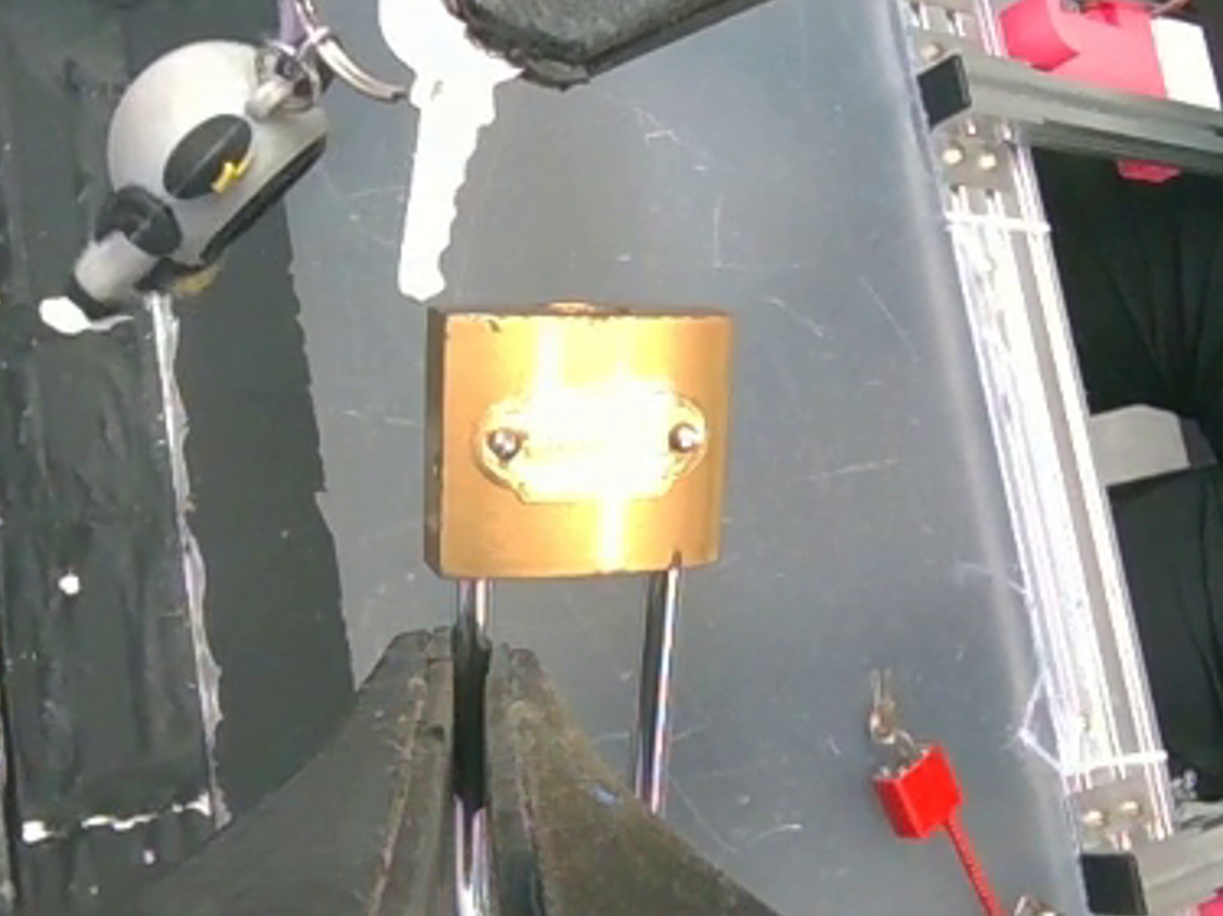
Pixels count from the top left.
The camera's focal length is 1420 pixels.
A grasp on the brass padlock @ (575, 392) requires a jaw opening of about 29 millimetres.
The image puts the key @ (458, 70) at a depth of 132 millimetres.
